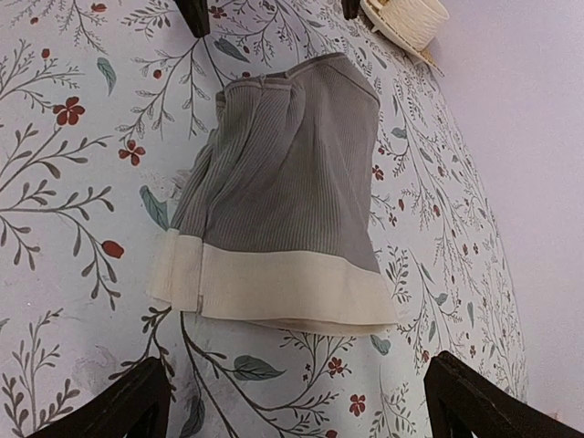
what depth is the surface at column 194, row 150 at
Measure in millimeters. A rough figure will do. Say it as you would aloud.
one hundred seventy-five millimetres
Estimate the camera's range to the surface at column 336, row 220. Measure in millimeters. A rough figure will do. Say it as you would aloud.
one hundred seventy-six millimetres
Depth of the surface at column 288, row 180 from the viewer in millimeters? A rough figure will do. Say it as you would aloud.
one hundred eighty-nine millimetres
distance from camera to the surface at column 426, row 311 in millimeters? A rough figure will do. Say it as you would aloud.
two hundred sixty millimetres
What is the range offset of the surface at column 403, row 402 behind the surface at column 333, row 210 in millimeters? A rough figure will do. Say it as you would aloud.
twenty-nine millimetres
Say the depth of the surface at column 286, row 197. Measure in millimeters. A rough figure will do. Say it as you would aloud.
one hundred eighty-two millimetres
